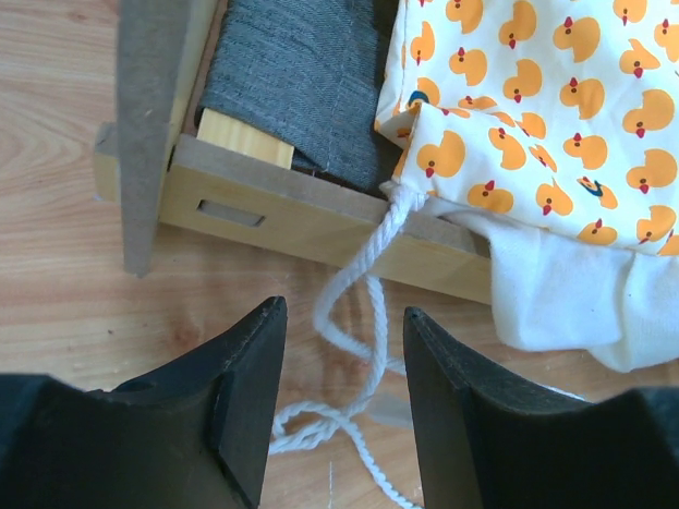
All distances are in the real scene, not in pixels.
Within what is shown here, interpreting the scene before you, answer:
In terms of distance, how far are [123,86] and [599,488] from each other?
0.083 meters

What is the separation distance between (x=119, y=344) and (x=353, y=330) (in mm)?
115

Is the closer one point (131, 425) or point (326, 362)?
point (131, 425)

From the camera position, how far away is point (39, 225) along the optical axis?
18.2 cm

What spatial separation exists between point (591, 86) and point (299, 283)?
15.8cm

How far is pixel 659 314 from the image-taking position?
0.157 m

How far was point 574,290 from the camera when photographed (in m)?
0.153

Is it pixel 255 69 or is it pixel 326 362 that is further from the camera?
pixel 326 362

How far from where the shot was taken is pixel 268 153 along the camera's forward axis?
147 mm

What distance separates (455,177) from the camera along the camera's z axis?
145 mm

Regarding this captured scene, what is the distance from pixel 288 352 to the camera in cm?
21.6

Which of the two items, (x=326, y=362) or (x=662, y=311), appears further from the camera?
(x=326, y=362)

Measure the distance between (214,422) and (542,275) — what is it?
0.402ft

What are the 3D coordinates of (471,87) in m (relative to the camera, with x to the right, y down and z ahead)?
(0.057, -0.072, 0.184)

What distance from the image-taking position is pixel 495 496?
0.063 metres

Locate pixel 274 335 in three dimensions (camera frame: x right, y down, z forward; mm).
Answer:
(-19, 24, 126)

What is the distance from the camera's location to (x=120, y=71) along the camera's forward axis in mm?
66
